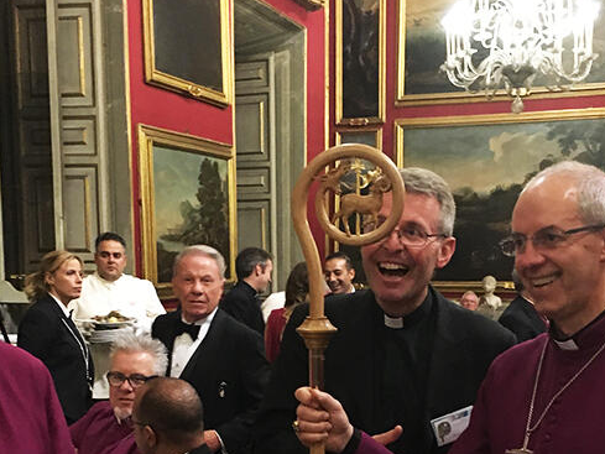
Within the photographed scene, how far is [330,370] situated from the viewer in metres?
2.19

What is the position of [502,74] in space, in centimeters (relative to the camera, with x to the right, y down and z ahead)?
(232, -176, 715)

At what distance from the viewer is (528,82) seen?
7.20 metres

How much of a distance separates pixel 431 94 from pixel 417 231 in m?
8.33

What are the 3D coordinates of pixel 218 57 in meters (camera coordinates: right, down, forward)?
(-0.96, -1.94, 7.12)

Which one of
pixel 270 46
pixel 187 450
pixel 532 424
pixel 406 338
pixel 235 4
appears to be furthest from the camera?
pixel 270 46

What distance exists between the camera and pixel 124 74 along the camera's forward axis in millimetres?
5960

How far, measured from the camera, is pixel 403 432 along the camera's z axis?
2111 mm

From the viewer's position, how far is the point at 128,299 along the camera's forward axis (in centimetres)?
532

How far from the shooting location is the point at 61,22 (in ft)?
20.0

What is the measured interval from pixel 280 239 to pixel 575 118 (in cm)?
480

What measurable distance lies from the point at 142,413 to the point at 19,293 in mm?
4354

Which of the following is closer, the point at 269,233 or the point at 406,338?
the point at 406,338

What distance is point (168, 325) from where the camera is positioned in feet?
12.2

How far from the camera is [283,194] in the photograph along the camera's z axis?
381 inches

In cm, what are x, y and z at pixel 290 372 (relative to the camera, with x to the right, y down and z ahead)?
(-4, 50, 215)

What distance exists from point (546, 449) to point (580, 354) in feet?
0.89

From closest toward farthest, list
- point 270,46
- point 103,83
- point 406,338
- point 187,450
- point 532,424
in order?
point 532,424 < point 406,338 < point 187,450 < point 103,83 < point 270,46

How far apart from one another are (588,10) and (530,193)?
18.4ft

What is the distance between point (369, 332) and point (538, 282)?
0.71 meters

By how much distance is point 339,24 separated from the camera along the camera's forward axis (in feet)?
33.1

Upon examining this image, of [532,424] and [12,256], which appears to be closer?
[532,424]

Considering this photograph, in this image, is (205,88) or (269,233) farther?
(269,233)
